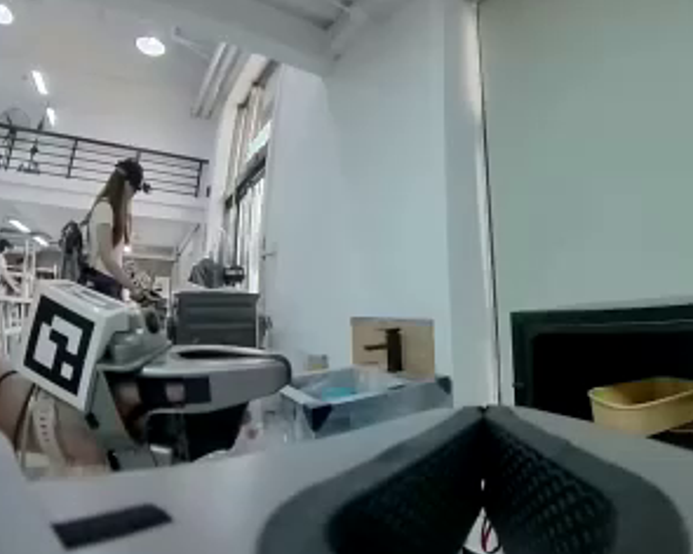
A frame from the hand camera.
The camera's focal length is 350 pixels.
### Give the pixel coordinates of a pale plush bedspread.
I don't see the pale plush bedspread anywhere in the frame.

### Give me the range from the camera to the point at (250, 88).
5.68m

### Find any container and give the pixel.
(644, 404)

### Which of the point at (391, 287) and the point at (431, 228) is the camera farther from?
the point at (391, 287)

